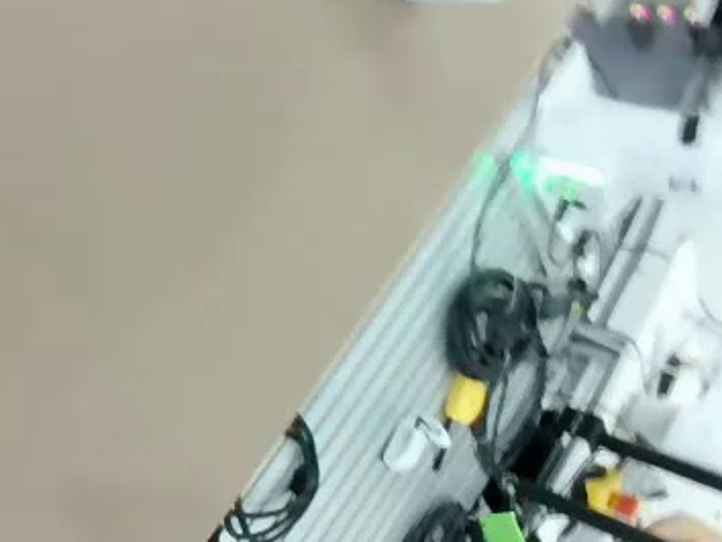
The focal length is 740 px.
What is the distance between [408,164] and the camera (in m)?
0.52

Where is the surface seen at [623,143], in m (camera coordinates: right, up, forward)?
(0.319, 0.157, 0.858)

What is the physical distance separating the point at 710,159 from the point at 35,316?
752mm

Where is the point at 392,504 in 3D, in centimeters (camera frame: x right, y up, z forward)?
(4.2, -28.0, 86.5)

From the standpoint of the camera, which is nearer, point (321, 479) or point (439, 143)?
point (439, 143)

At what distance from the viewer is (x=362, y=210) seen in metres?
0.49

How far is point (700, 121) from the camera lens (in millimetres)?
820

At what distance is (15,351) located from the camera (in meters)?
0.32

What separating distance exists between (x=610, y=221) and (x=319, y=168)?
0.64 metres

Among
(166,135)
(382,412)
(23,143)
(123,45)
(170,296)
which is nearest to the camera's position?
(23,143)

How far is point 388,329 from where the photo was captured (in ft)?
2.56

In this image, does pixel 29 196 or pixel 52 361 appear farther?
pixel 52 361

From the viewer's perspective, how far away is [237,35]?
38.3 cm

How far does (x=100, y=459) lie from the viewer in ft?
1.21

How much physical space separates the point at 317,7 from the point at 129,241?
181 millimetres

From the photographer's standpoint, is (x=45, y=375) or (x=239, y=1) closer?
(x=45, y=375)

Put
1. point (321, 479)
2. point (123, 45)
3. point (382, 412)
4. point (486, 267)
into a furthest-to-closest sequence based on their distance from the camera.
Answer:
1. point (486, 267)
2. point (382, 412)
3. point (321, 479)
4. point (123, 45)

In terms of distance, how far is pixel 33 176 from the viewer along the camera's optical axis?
12.18 inches

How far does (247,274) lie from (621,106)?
0.65 m

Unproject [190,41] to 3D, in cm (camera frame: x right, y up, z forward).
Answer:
(-8.4, 11.8, 36.0)

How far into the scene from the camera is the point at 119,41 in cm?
32.8

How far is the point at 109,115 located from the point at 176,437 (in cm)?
18.7

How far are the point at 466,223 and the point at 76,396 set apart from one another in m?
0.58
